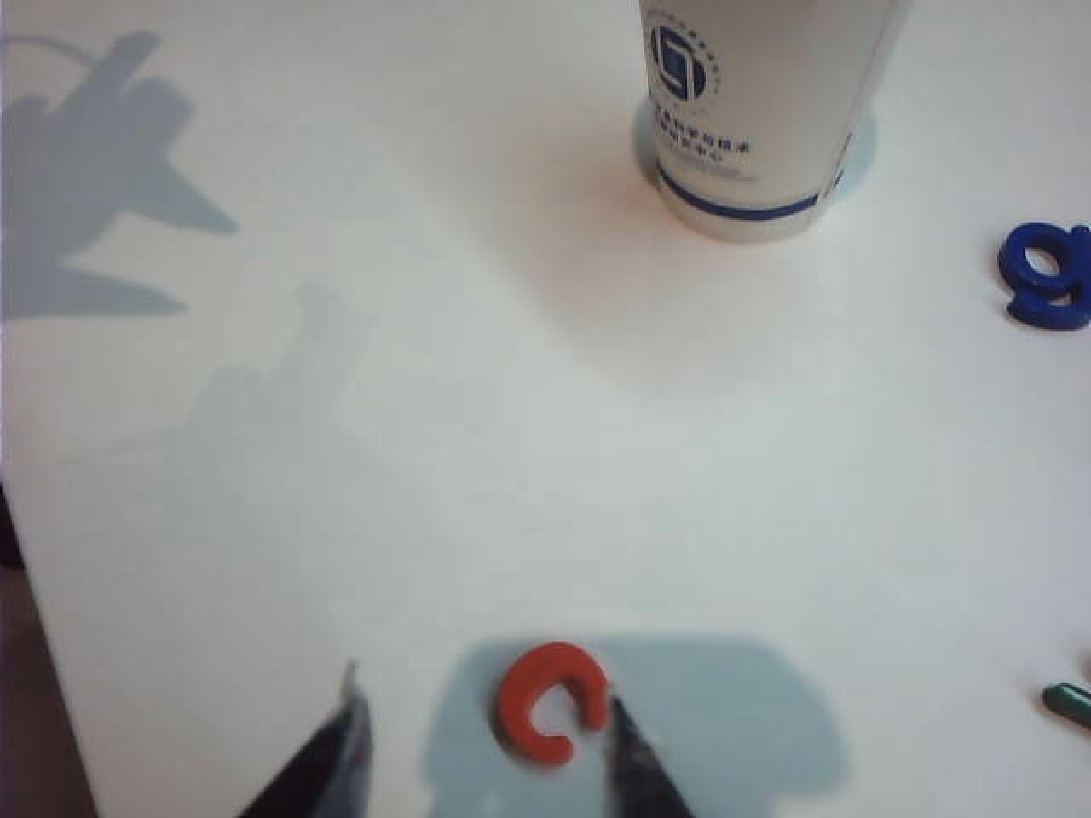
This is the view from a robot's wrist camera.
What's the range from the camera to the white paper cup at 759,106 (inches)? 6.9 inches, roughly.
